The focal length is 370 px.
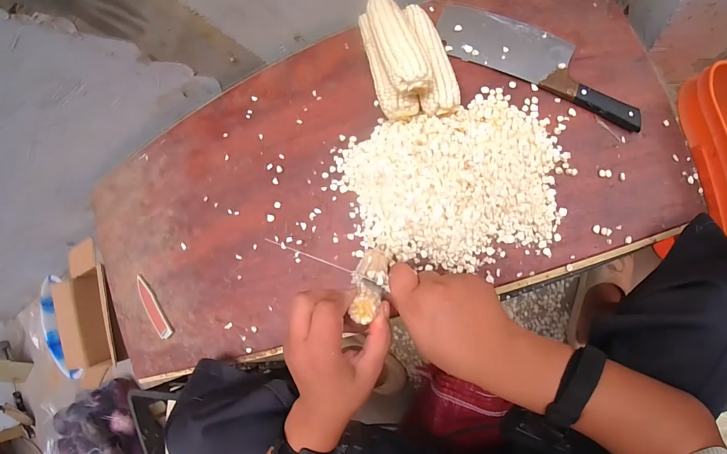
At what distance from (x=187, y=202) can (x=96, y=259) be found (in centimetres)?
49.1

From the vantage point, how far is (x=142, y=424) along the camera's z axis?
616 mm

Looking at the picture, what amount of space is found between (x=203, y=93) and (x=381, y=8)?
1.060ft

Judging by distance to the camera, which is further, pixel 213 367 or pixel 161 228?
pixel 161 228

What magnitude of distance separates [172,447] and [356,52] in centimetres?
54.7

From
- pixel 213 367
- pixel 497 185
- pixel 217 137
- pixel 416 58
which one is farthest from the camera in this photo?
pixel 217 137

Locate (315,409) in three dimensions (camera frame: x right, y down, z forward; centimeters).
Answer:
(-4.0, 14.9, 27.1)

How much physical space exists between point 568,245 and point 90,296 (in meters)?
1.040

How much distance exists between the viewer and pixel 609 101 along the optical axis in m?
0.359

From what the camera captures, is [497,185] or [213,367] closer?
[497,185]

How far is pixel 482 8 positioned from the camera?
0.421m

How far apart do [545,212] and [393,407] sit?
21.77 inches

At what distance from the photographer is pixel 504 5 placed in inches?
16.30

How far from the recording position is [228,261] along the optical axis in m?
0.501

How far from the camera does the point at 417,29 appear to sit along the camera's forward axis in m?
0.398

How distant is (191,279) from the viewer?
1.694 feet

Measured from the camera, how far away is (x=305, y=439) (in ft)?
0.924

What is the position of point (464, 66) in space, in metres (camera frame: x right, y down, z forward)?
(0.127, -0.209, 0.425)

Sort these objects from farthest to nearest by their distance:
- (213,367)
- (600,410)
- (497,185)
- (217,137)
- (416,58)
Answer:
(217,137) → (213,367) → (497,185) → (416,58) → (600,410)

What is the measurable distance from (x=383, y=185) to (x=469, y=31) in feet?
0.795

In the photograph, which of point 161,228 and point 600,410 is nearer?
point 600,410

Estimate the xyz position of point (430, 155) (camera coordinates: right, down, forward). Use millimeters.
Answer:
(75, -82, 403)

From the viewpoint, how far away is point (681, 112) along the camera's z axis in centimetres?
33.9
